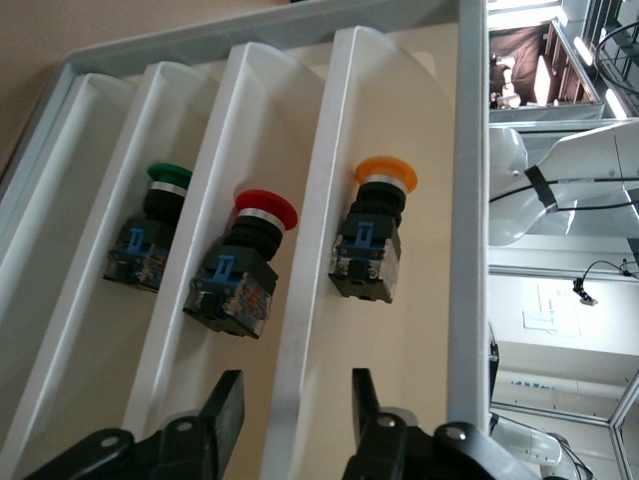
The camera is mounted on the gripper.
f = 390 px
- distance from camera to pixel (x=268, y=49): 23 centimetres
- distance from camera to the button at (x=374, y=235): 19 centimetres
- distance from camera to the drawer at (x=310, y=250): 18 centimetres
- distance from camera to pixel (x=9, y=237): 23 centimetres
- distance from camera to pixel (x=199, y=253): 20 centimetres
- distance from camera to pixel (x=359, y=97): 22 centimetres
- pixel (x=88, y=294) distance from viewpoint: 21 centimetres
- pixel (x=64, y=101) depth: 27 centimetres
